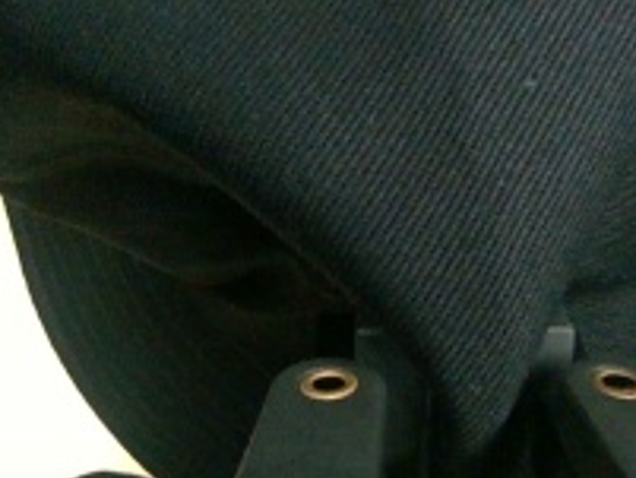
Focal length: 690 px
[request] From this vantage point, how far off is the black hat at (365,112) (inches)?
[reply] 3.0 inches
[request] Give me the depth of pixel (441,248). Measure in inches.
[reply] 2.9 inches
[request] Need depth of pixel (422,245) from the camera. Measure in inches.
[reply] 3.0 inches
